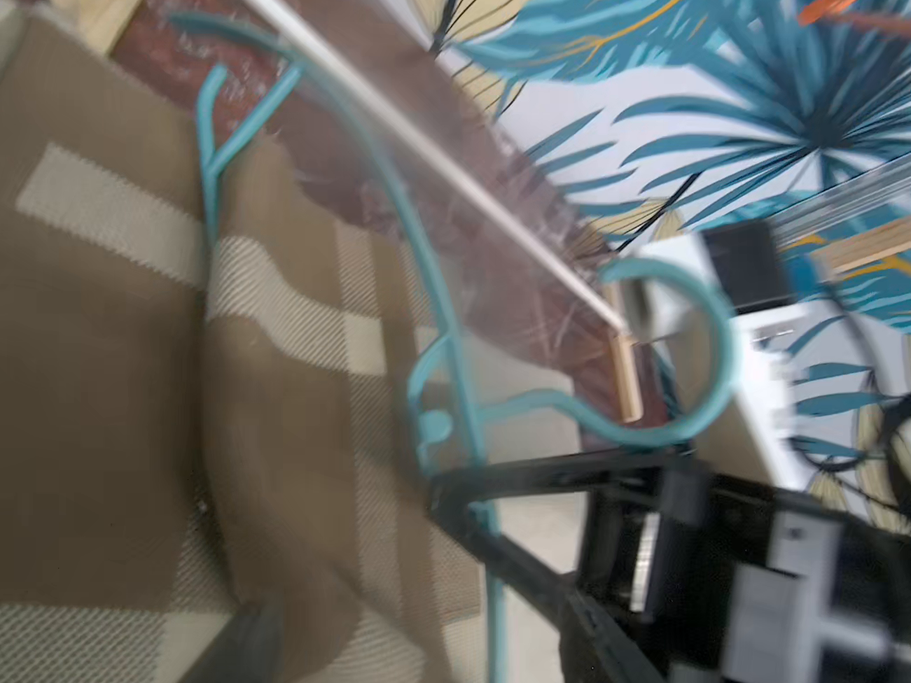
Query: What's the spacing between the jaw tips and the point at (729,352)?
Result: 120 mm
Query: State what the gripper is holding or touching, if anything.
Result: The gripper is holding a light blue clothes hanger.
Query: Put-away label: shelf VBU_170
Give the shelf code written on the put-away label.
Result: VBU_170
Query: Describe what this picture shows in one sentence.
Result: A black gripper holds a light blue hanger-like object over a brown and cream checked cloth, with a blue and white leaf-patterned surface behind.
